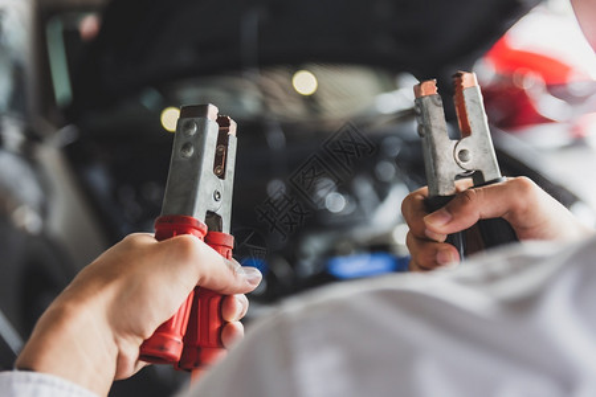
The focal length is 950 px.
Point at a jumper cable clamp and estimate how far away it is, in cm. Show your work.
Pixel: (201, 221)
Edge pixels: (186, 369), (207, 105)
Apparent size = √((207 - 186)² + (369 - 105)²) = 265 px
Real size ≈ 17.7 cm
Distance = focal length · real size / apparent size = 950 · 17.7 / 265 = 63.5 cm
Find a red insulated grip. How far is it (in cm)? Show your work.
Pixel: (179, 320)
Edge pixels: (163, 363), (182, 216)
Apparent size = √((182 - 163)² + (363 - 216)²) = 148 px
Real size ≈ 9.6 cm
Distance = focal length · real size / apparent size = 950 · 9.6 / 148 = 61.6 cm
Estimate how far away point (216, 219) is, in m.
0.66
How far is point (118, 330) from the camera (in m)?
0.62
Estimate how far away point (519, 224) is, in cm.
68.7
